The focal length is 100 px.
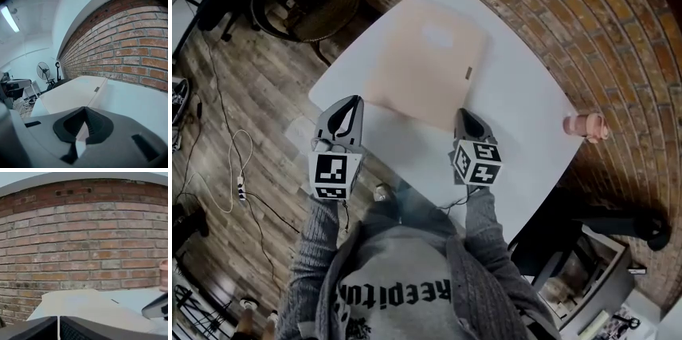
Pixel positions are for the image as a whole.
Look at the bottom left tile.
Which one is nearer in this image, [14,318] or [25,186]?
[25,186]

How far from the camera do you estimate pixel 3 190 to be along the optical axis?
19.06 inches

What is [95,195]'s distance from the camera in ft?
2.029

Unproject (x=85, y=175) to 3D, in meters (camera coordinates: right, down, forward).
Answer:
(0.031, -0.466, 0.539)

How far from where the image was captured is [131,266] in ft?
2.057

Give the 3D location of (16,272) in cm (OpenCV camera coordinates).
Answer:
(-44.7, 10.9, 58.8)

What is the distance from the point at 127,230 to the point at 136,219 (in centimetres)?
9.8

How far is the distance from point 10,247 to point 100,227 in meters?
0.599

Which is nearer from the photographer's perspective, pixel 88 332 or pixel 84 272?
pixel 88 332

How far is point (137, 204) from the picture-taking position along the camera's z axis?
2.070ft

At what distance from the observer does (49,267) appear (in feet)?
1.974

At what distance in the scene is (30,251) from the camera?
1.956ft

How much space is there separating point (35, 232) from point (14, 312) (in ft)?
2.008

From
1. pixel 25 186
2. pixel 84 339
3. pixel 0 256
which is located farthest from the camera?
pixel 0 256

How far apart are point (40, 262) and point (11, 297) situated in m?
0.352

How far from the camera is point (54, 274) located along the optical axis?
60.4 cm

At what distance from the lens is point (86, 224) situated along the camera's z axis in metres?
0.615
